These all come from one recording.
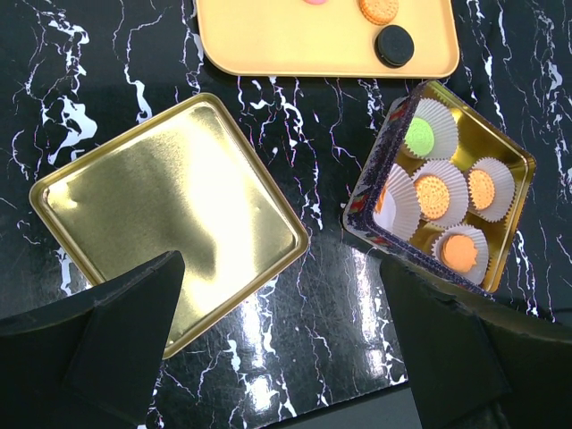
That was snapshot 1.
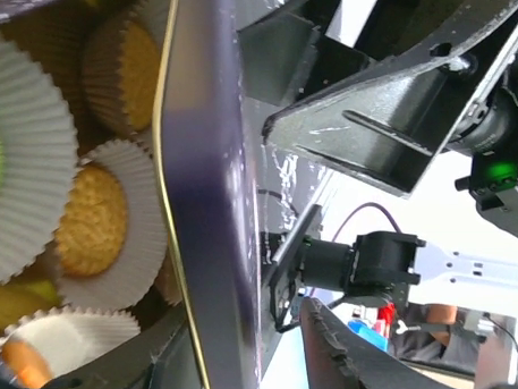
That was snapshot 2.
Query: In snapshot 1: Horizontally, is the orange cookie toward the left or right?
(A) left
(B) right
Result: (B)
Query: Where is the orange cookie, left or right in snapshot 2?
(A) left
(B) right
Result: (A)
